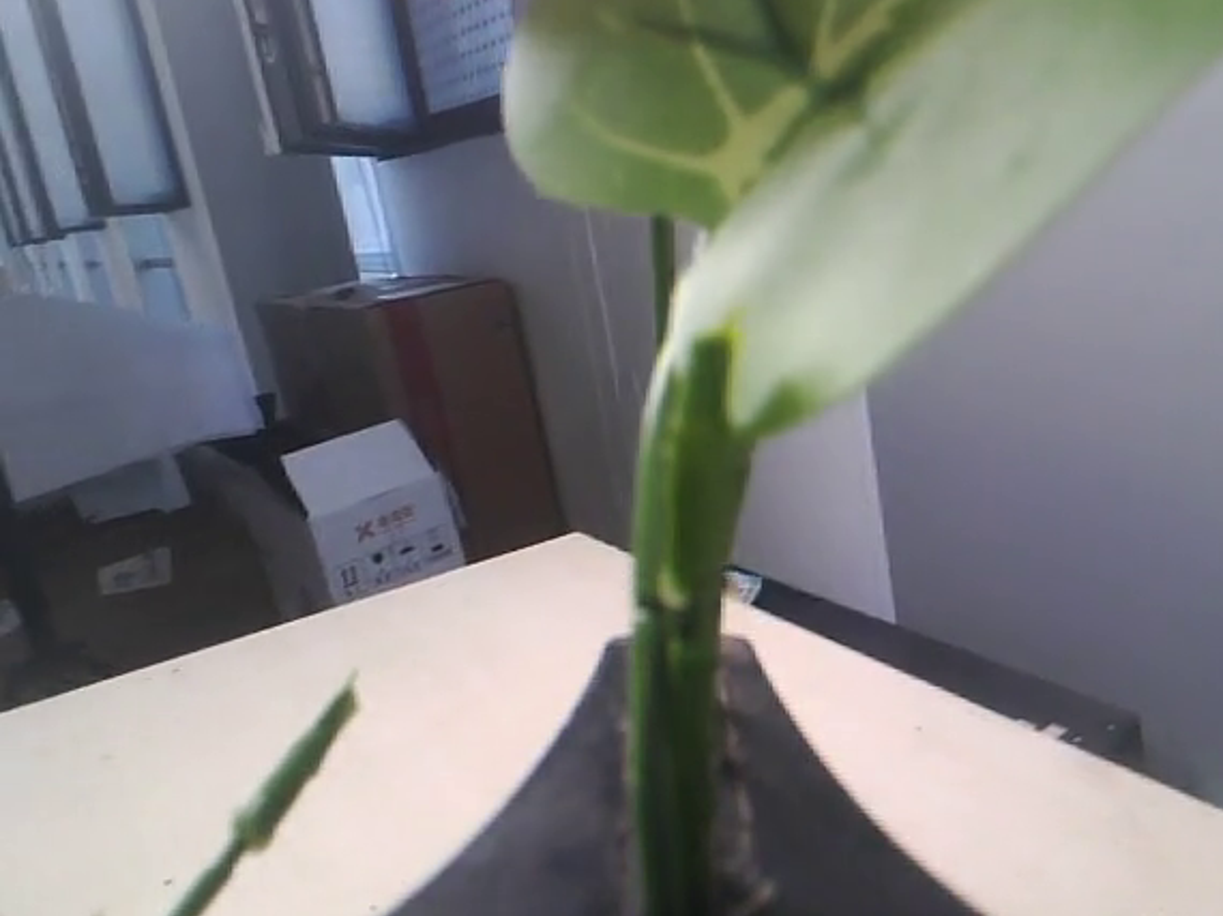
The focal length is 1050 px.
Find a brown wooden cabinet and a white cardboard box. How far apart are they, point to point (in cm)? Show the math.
Brown wooden cabinet: pixel (438, 397), depth ≈ 186.3 cm
White cardboard box: pixel (376, 509), depth ≈ 166.5 cm
Difference across the image ≈ 18.9 cm
Depth difference = 186.3 - 166.5 = 19.8 cm
Total distance = sqrt(difference across the image^2 + depth difference^2) = sqrt(18.9^2 + 19.8^2) = 27.4 cm
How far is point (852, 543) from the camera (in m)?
1.276
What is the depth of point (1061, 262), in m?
0.877
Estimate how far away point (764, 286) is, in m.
0.082
